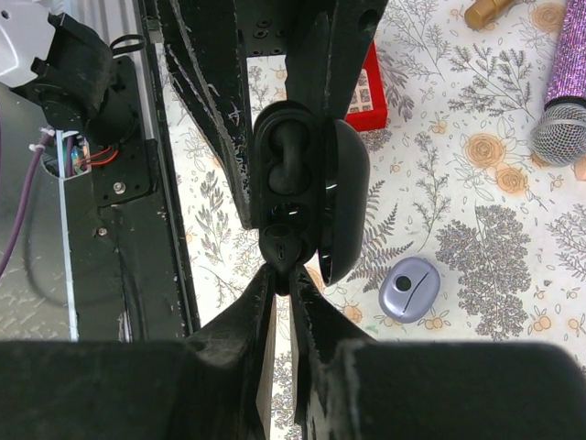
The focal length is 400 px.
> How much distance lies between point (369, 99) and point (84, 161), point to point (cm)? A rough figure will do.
The distance is about 35 centimeters.
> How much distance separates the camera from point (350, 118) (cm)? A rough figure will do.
Approximately 42 centimeters.
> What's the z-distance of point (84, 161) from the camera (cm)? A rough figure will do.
I'd say 48 centimeters.
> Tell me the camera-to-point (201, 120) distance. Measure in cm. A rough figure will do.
Estimated at 17 centimeters.
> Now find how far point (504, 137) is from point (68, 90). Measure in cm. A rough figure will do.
Around 44 centimeters.
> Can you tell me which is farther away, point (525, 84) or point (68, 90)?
Point (525, 84).
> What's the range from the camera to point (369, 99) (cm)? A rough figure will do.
45 centimeters from the camera.
